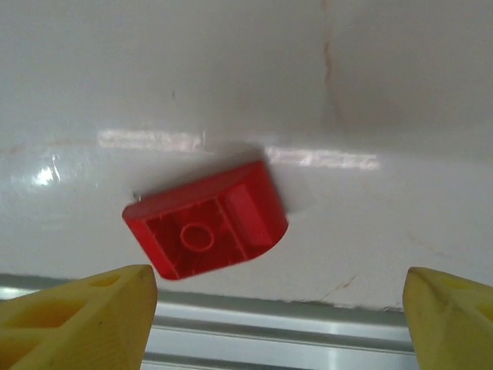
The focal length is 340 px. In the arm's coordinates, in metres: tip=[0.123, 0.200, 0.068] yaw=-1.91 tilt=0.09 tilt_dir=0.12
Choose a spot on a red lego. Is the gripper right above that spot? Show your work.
Red lego: pixel (219, 221)
Where the gripper would land: (286, 190)
Gap right in the picture ≈ -0.024 m
Gap up in the picture ≈ -0.003 m
Picture right, in the arm's axes = (cos(yaw), sin(yaw)) = (cos(-1.91), sin(-1.91)) = (-0.333, -0.943)
Picture up, in the arm's axes = (-sin(yaw), cos(yaw)) = (0.943, -0.333)
Move = gap right × picture right + gap up × picture up = -0.024 × (-0.333, -0.943) + (-0.003) × (0.943, -0.333) = (0.005, 0.024) m
Target = tip + move = (0.123, 0.200) + (0.005, 0.024) = (0.128, 0.224) m
Length of the move = √(0.005² + 0.024²) = 0.025 m
Lined up (within 0.02 m)? 0.025 ≥ 0.02, so no
